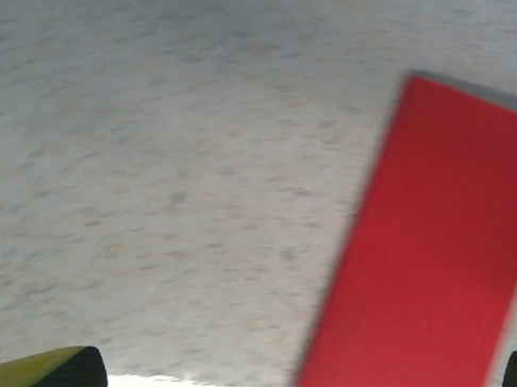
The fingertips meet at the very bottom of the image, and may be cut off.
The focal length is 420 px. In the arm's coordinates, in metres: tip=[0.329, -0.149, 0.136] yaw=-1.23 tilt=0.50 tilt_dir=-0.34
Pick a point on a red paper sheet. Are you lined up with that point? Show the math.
Red paper sheet: at (400, 355)
Going straight down, the gripper lands at: (224, 263)
Gap right in the image ≈ 0.091 m
Gap up in the image ≈ -0.052 m
Image right, in the arm's axes = (cos(yaw), sin(yaw)) = (cos(-1.23), sin(-1.23)) = (0.334, -0.942)
Image up, in the arm's axes = (-sin(yaw), cos(yaw)) = (0.942, 0.334)
Move = gap right * image right + gap up * image up = 0.091 * (0.334, -0.942) + (-0.052) * (0.942, 0.334) = (-0.019, -0.103) m
New position = tip + move = (0.329, -0.149) + (-0.019, -0.103) = (0.310, -0.252) m
Length of the move = sqrt((-0.019)^2 + (-0.103)^2) = 0.105 m
Lined up (within 0.02 m)? 0.105 >= 0.02, so no
